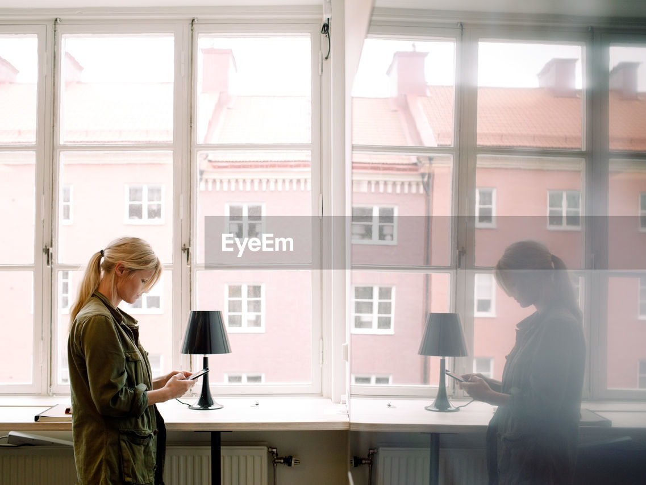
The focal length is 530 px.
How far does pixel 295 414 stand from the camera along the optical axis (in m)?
2.63

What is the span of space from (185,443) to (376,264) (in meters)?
2.06

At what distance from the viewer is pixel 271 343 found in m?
3.10

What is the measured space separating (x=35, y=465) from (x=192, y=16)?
2.57m

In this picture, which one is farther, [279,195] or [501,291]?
[279,195]

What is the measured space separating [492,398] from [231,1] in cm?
312

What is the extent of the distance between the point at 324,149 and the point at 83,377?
1.80 meters

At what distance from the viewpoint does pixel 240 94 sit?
3.17 meters

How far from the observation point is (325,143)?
3048 mm

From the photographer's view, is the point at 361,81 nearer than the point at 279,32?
Yes

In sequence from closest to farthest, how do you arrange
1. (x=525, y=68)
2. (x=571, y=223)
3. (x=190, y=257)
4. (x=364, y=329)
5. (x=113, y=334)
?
(x=571, y=223) < (x=525, y=68) < (x=364, y=329) < (x=113, y=334) < (x=190, y=257)

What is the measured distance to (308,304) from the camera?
10.1 feet

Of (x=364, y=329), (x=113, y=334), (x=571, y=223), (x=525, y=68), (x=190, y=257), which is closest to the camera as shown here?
(x=571, y=223)

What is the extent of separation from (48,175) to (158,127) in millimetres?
683

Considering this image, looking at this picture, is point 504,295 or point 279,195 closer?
point 504,295

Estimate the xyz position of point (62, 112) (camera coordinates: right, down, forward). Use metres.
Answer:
(-1.52, -0.76, 3.09)

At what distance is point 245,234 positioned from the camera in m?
3.10

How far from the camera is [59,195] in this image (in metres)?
3.04

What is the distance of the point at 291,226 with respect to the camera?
3.09 meters

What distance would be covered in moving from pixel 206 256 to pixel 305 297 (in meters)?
0.62

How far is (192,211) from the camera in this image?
3.04m

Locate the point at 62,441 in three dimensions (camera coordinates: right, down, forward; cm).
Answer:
(-129, 99, 264)

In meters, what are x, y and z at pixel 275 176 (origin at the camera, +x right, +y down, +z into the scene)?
(-0.28, -0.39, 3.12)
